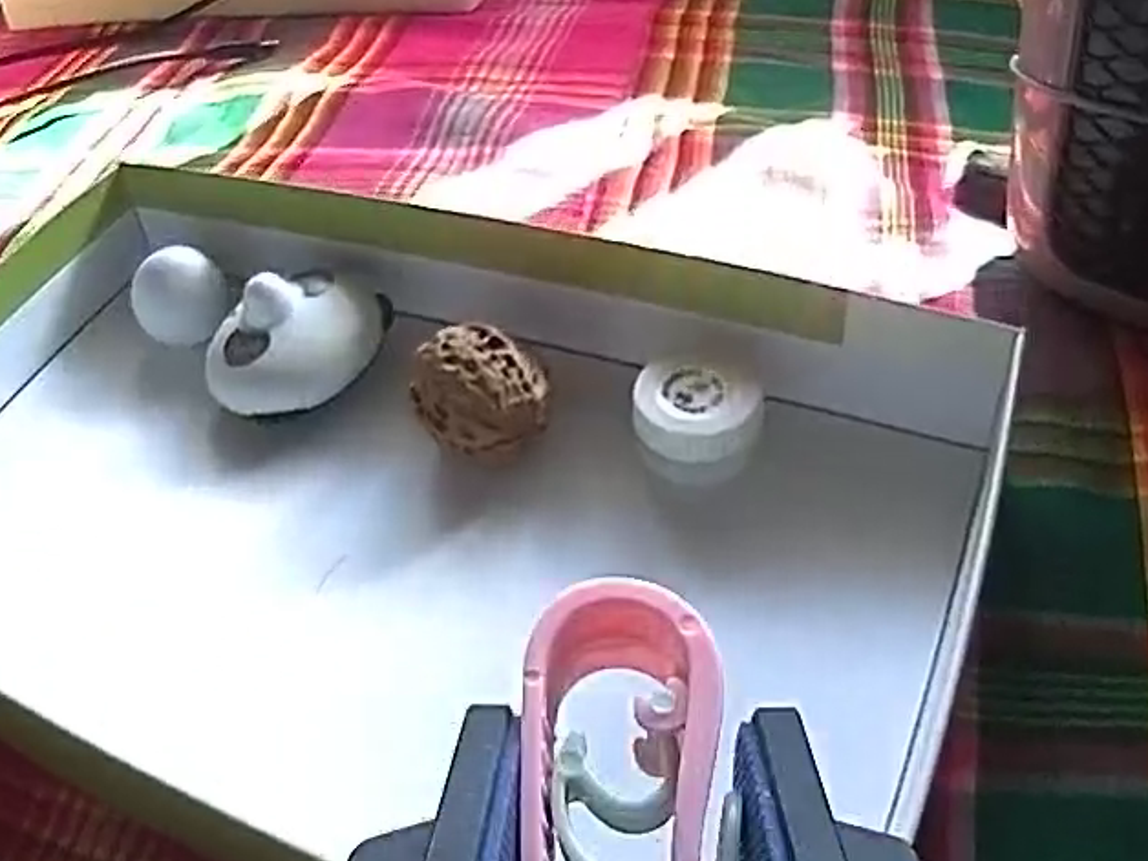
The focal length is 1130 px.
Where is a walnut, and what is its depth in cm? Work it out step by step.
Location: (479, 392)
Edge pixels: (426, 340), (527, 441)
Span in the image = √((527 − 426)² + (441 − 340)²) = 143 px
Actual span ≈ 3.0 cm
Distance = focal length × actual span / span in the image = 1130 × 3.0 / 143 = 23.7 cm
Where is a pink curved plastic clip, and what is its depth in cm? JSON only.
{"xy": [611, 622], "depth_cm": 12.4}
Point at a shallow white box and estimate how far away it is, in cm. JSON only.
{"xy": [245, 631], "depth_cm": 21.6}
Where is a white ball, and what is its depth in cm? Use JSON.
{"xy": [174, 293], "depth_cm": 26.7}
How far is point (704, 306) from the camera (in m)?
0.242
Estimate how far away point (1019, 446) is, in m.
0.242
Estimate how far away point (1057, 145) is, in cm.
24.0
